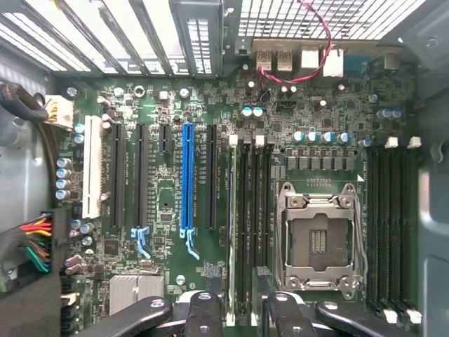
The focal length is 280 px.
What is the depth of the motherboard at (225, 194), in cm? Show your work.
True span ≈ 31.6 cm
Opposite edges: (60, 200), (413, 189)
Span in pixels = sqrt((413 - 60)^2 + (200 - 189)^2) = 353 px
Depth = focal length * true span / span in pixels = 280 * 31.6 / 353 = 25.1 cm
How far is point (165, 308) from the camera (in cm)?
9.3
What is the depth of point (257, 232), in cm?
24.2
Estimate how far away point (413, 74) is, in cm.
25.1
